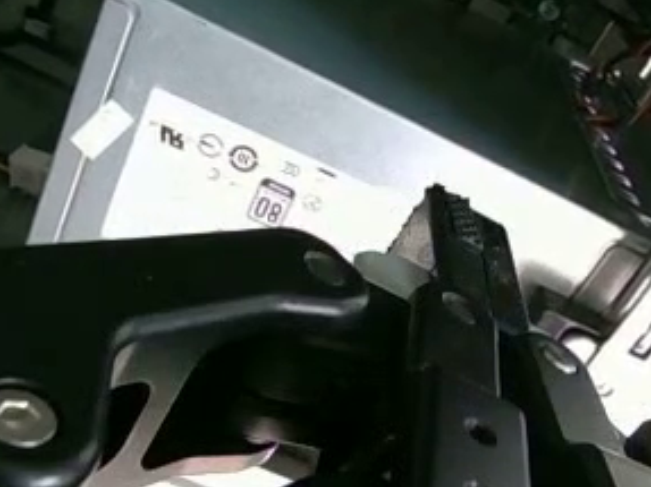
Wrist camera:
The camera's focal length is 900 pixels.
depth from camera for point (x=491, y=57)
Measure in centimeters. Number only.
29.7

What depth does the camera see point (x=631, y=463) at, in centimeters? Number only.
9.8

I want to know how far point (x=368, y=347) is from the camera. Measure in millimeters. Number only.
115

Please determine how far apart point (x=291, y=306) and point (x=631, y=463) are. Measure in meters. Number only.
0.043

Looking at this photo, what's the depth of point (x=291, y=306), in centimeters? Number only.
10.7

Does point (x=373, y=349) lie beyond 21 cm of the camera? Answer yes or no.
No

